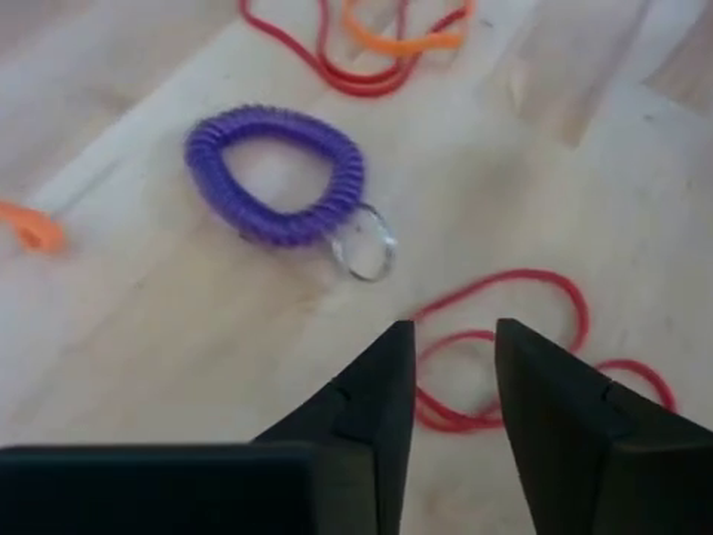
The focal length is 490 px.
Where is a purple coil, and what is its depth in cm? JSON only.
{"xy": [297, 229], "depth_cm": 13.4}
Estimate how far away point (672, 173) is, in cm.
17.7
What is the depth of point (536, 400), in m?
0.081
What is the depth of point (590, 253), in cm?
15.7
